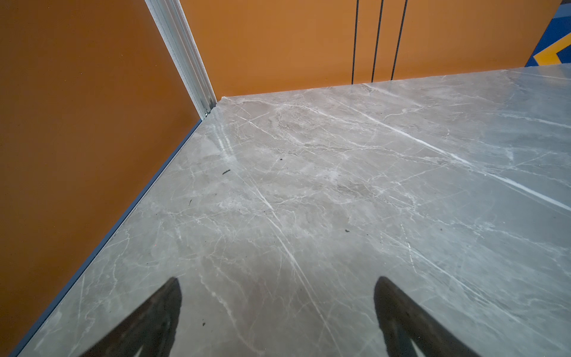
Operator: Range to pixel (x=92, y=333) in millimeters?
Robot: ~170 mm
Operator: Could you figure out which of pixel (x=470, y=13) and pixel (x=57, y=303) is farther away?
Robot: pixel (x=470, y=13)
Operator: What's the depth of pixel (x=434, y=266) in this frame in millimeters?
Robot: ~156 mm
Operator: Camera distance of pixel (x=389, y=146) in millimeters?
Robot: ~255 mm
